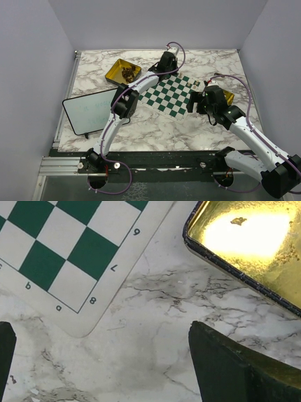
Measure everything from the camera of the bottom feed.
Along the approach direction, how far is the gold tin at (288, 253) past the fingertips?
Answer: 0.097 m forward.
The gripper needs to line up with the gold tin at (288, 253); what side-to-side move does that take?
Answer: Roughly 0.149 m right for the gold tin at (288, 253).
